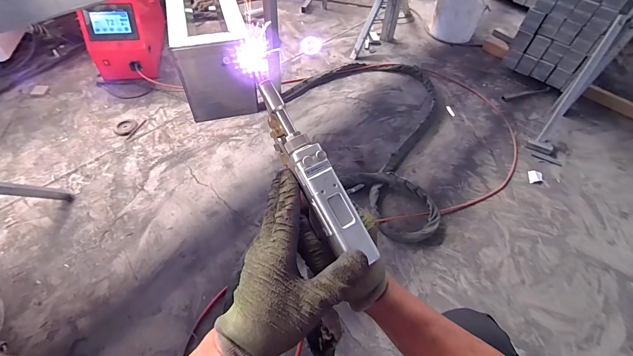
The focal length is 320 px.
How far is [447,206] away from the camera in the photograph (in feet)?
4.070

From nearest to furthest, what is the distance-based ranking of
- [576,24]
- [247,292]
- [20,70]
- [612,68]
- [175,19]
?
[247,292] < [175,19] < [576,24] < [20,70] < [612,68]

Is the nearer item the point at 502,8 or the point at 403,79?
the point at 403,79

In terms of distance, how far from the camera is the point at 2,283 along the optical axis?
3.195 ft

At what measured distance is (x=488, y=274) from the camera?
1.066 metres

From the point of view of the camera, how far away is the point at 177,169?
127.0 cm

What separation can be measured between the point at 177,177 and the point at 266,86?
1035 millimetres

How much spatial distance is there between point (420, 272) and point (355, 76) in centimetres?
109.4

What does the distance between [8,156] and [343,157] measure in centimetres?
135.1

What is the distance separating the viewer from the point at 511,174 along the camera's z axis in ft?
4.427

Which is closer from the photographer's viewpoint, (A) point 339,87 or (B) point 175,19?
(B) point 175,19

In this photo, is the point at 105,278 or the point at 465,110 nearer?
the point at 105,278

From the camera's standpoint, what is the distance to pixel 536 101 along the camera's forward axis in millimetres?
1713

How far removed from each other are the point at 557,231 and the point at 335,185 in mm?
1258

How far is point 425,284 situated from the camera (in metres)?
1.038

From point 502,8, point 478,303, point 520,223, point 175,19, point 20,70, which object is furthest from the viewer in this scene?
point 502,8

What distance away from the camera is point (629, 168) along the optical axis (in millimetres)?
1388

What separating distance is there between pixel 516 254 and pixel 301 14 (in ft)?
6.060

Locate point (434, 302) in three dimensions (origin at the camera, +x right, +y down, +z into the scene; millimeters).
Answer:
(376, 396, 1009)

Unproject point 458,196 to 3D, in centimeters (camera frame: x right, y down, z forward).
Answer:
(57.1, 7.4, 127.4)

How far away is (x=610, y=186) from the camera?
4.304 ft

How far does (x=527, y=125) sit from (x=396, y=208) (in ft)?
2.871

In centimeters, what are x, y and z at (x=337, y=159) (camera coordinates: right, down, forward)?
(9.2, -8.1, 135.8)
